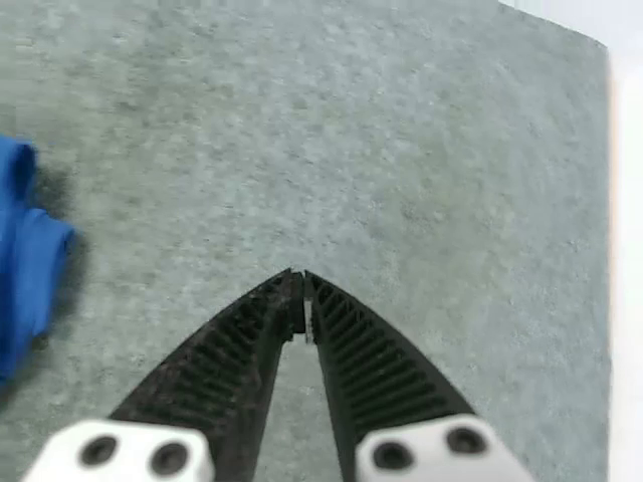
> Give the depth of the blue shirt at pixel (x=25, y=252) relative to the camera.
Options: 65.1 centimeters | 110.1 centimeters | 38.5 centimeters | 22.8 centimeters
22.8 centimeters
> Find the distance between the spot at (x=252, y=278) and the camera.
Options: 15.2 centimeters | 29.0 centimeters
29.0 centimeters
> From the camera, how far is the spot at (x=255, y=162)?
Options: 29.9 centimeters | 15.4 centimeters
29.9 centimeters
